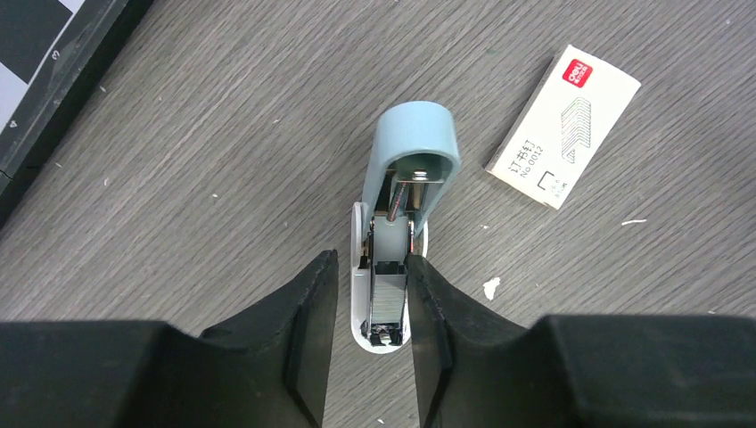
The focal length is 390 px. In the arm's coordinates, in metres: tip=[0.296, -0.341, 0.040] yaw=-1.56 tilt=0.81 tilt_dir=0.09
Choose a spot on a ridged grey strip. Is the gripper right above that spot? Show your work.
Ridged grey strip: pixel (389, 299)
Going straight down, the gripper lands at: (371, 262)
Offset right in the image ≈ 0.007 m
Offset up in the image ≈ -0.015 m
Image right, in the arm's axes = (cos(yaw), sin(yaw)) = (cos(-1.56), sin(-1.56)) = (0.011, -1.000)
Image up, in the arm's axes = (-sin(yaw), cos(yaw)) = (1.000, 0.011)
Move = offset right * image right + offset up * image up = 0.007 * (0.011, -1.000) + (-0.015) * (1.000, 0.011) = (-0.015, -0.007) m
Goal = tip + move = (0.296, -0.341) + (-0.015, -0.007) = (0.281, -0.348) m
Length of the move = sqrt((-0.015)^2 + (-0.007)^2) = 0.017 m
Lined up (within 0.02 m)? 0.017 < 0.02, so yes
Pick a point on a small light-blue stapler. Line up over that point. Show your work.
Small light-blue stapler: pixel (406, 168)
Going straight down, the gripper lands at: (371, 262)
Offset right in the image ≈ 0.013 m
Offset up in the image ≈ 0.034 m
Image right, in the arm's axes = (cos(yaw), sin(yaw)) = (cos(-1.56), sin(-1.56)) = (0.011, -1.000)
Image up, in the arm's axes = (-sin(yaw), cos(yaw)) = (1.000, 0.011)
Move = offset right * image right + offset up * image up = 0.013 * (0.011, -1.000) + 0.034 * (1.000, 0.011) = (0.034, -0.013) m
Goal = tip + move = (0.296, -0.341) + (0.034, -0.013) = (0.330, -0.354) m
Length of the move = sqrt(0.034^2 + (-0.013)^2) = 0.036 m
Lined up already (within 0.02 m)? 0.036 >= 0.02, so no
